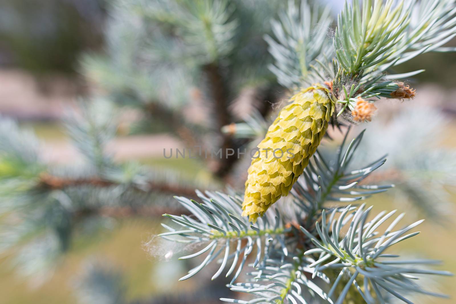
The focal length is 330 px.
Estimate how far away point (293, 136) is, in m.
0.144
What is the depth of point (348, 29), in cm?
13.6
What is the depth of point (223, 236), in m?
0.157
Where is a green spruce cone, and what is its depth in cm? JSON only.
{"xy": [287, 149], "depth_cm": 14.4}
